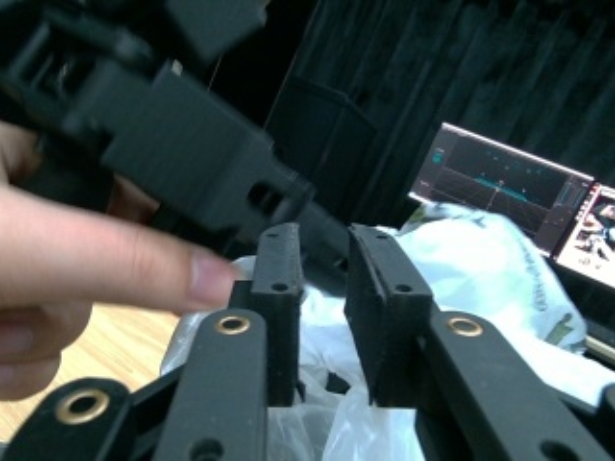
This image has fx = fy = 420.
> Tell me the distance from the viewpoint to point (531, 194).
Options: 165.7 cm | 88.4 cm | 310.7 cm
165.7 cm
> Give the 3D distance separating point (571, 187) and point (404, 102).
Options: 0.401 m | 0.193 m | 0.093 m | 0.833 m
0.833 m
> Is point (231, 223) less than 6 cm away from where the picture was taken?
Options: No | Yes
No
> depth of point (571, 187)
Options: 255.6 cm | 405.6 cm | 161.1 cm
161.1 cm
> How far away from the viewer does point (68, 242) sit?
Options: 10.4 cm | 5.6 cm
10.4 cm
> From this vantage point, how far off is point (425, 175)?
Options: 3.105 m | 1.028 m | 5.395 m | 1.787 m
1.787 m
